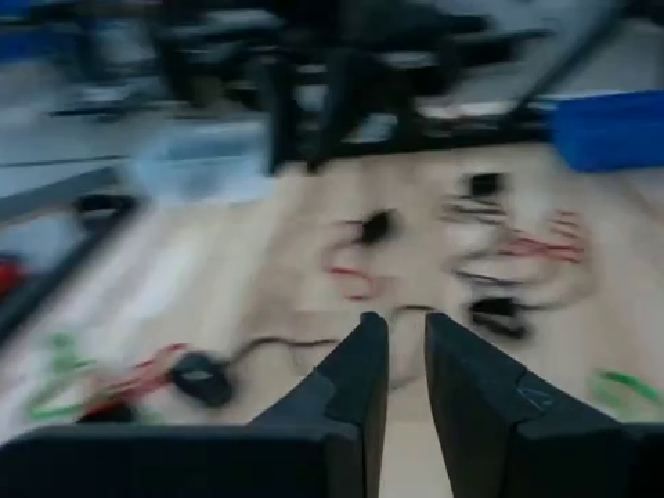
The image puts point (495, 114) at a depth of 0.616 metres.
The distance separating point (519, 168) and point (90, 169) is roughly 3.306 metres.
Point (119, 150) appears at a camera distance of 3.427 metres.
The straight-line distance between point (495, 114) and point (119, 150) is 3.377 metres.
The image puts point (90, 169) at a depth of 3.218 metres.
